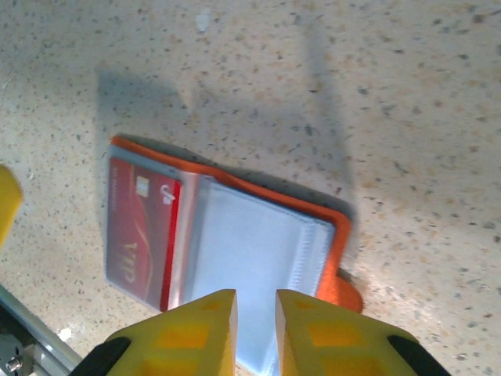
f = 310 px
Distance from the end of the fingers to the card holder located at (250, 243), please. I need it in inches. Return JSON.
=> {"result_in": 2.1}
